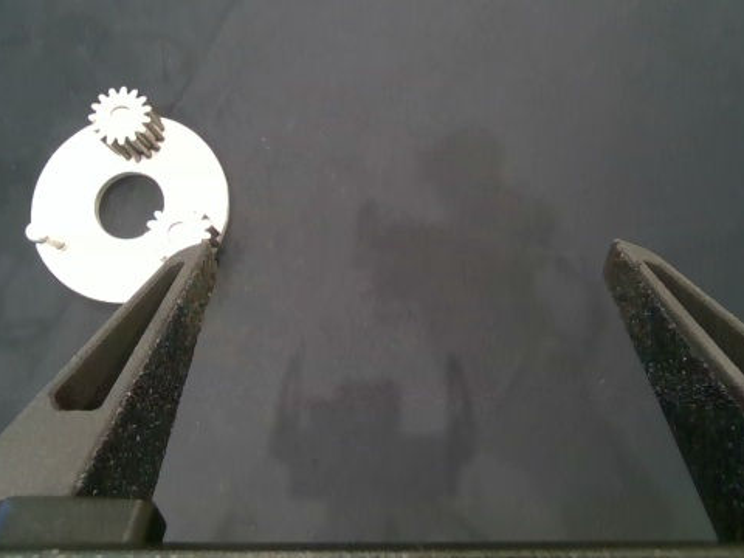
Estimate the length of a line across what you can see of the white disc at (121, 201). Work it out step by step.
Actual size: about 13.8 cm
Edge pixels: (42, 257), (206, 144)
Size in the image = sqrt((206 - 42)^2 + (257 - 144)^2) = 199 px
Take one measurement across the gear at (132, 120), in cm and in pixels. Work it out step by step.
Actual size: about 3.9 cm
Edge pixels: (102, 141), (151, 108)
Size in the image = sqrt((151 - 102)^2 + (141 - 108)^2) = 59 px
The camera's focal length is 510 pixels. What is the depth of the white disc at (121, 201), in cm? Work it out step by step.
Depth = focal length * actual size / size in the image = 510 * 13.8 / 199 = 35.4 cm
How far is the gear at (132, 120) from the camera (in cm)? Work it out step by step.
Depth = focal length * actual size / size in the image = 510 * 3.9 / 59 = 33.7 cm
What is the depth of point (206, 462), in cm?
32.9
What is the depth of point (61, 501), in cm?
6.2
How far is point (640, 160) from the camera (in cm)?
36.7
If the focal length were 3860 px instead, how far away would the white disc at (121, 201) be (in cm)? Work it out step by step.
Depth = focal length * actual size / size in the image = 3860 * 13.8 / 199 = 267.7 cm
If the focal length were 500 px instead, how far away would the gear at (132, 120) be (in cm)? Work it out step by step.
Depth = focal length * actual size / size in the image = 500 * 3.9 / 59 = 33.1 cm
